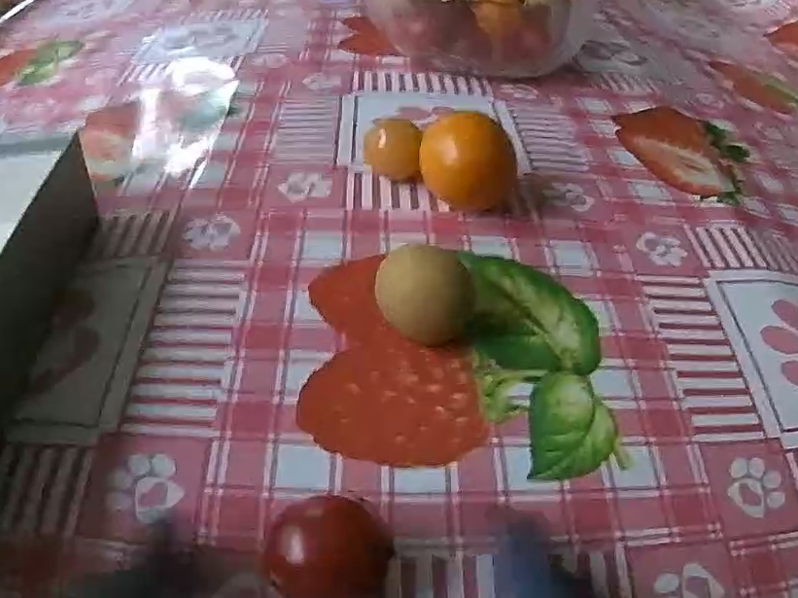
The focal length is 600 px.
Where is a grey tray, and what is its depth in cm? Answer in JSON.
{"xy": [12, 323], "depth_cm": 14.4}
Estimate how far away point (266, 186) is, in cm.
21.0
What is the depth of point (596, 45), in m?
0.314
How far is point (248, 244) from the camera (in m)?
0.189
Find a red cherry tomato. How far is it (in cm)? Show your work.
Pixel: (328, 560)
Opposite edges: (265, 538), (388, 566)
Size in pixels = sqrt((388 - 265)**2 + (566 - 538)**2) = 126 px
True size ~ 2.4 cm
Depth = focal length * true size / size in pixels = 600 * 2.4 / 126 = 11.4 cm
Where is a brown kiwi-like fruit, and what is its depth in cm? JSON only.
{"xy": [423, 306], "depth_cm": 15.2}
